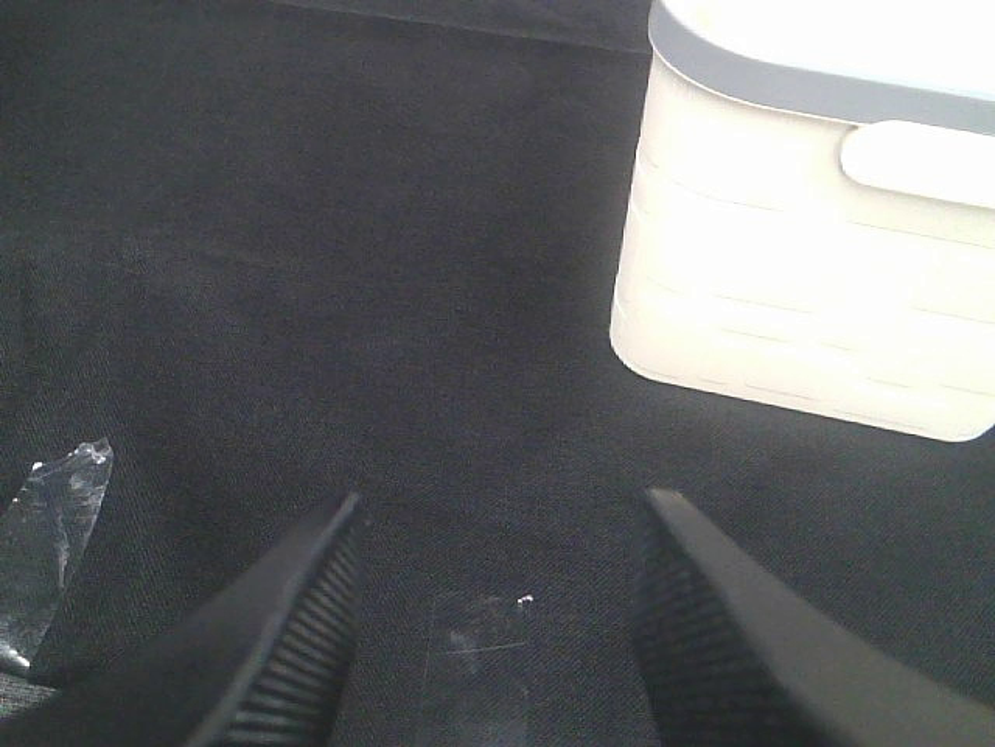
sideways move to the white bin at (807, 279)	Right 14.2 centimetres
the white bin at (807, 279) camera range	34.6 centimetres
